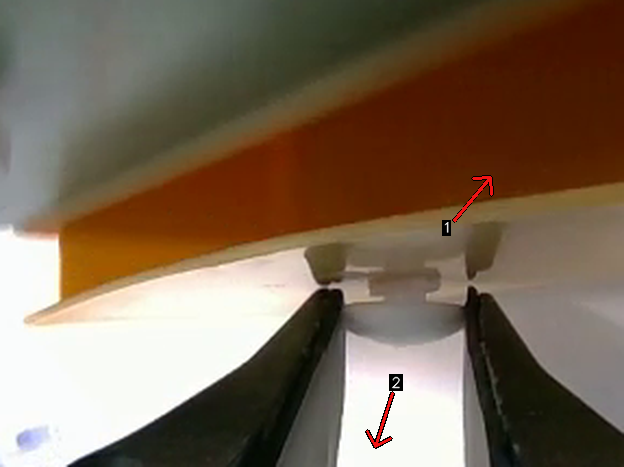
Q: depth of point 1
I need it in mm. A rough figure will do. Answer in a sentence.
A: It's roughly 171 mm from the lens.
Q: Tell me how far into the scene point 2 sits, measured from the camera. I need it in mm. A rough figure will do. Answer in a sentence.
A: Point 2 sits about 206 mm away.
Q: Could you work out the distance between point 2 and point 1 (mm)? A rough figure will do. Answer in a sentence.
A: I get 75 mm.
